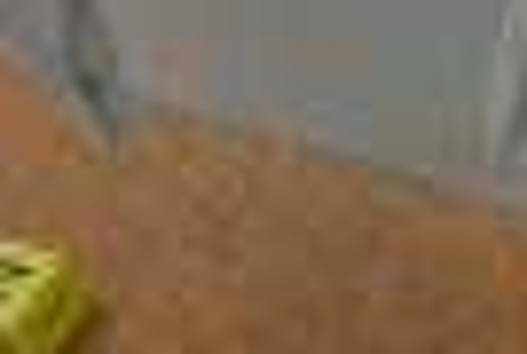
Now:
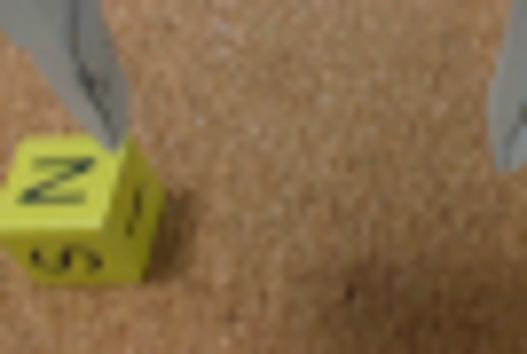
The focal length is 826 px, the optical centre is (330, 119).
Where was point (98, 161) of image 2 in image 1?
[33, 271]
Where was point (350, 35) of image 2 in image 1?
[288, 213]
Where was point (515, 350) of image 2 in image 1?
out of view
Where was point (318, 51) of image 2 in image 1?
[258, 219]
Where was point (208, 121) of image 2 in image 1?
[146, 254]
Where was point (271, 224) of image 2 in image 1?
out of view
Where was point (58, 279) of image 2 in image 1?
out of view
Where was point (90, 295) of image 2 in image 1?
out of view
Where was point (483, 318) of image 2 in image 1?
out of view
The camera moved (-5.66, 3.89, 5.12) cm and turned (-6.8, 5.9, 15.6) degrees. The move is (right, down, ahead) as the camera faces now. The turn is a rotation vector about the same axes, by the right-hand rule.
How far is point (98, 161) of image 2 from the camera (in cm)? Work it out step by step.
Match in image 1: (33, 271)
Lens distortion: small
With the camera's turn undone = (33, 271) rotated by (6.8, -5.9, -15.6) degrees = (-18, 263)
Shift in x = -18 - 98 = -116 px
Pixels from centre = -18 - 330 = -348 px
Depth = (focal length * move right - pixels from centre * move ahead) / shift = (826 * (-5.66) - (-348) * 5.12) / (-116) = (-4675.16 - (-1781.76)) / (-116) = -2893.4 / (-116) = 24.9 cm
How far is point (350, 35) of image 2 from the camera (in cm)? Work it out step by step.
Match in image 1: (288, 213)
Lens distortion: small
With the camera's turn undone = (288, 213) rotated by (6.8, -5.9, -15.6) degrees = (217, 135)
Shift in x = 217 - 350 = -133 px
Pixels from centre = 217 - 330 = -113 px
Depth = (focal length * move right - pixels from centre * move ahead) / shift = (826 * (-5.66) - (-113) * 5.12) / (-133) = (-4675.16 - (-578.56)) / (-133) = -4096.6 / (-133) = 30.8 cm
